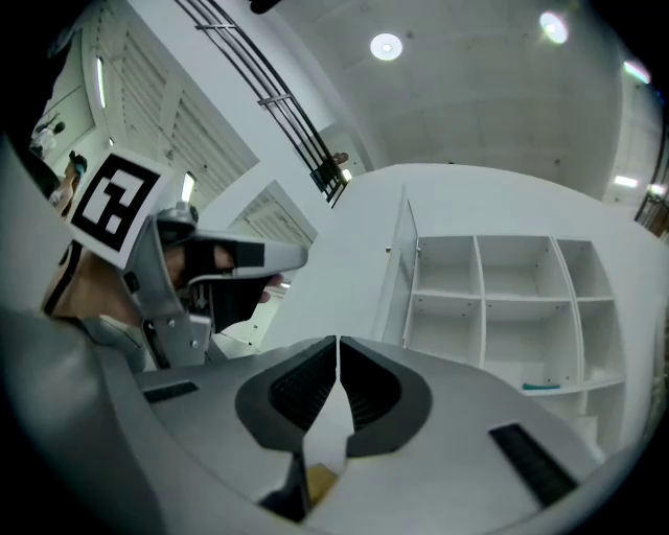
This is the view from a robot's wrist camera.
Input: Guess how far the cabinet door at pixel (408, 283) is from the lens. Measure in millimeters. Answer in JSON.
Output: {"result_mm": 534}
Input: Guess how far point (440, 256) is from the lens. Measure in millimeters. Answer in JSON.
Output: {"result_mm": 803}
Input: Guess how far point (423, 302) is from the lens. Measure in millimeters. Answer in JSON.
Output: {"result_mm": 638}
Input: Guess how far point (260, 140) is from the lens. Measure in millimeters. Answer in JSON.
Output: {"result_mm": 1221}
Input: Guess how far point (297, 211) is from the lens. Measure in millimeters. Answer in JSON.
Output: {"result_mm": 1711}
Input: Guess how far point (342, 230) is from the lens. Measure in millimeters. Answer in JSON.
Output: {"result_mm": 1681}
